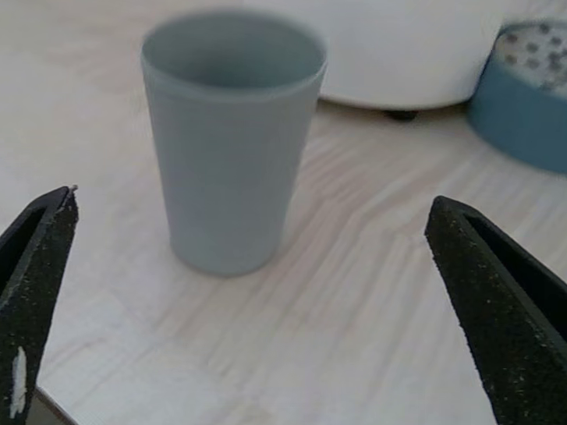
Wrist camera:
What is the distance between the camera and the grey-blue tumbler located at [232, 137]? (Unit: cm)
Estimated at 21.6 cm.

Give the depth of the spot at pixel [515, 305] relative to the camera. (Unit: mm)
Close to 100 mm.

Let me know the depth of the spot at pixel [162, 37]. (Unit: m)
Maybe 0.233 m.

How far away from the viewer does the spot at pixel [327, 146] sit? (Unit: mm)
I'd say 381 mm.

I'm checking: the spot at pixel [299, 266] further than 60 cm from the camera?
No

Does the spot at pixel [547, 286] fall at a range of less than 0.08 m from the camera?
No

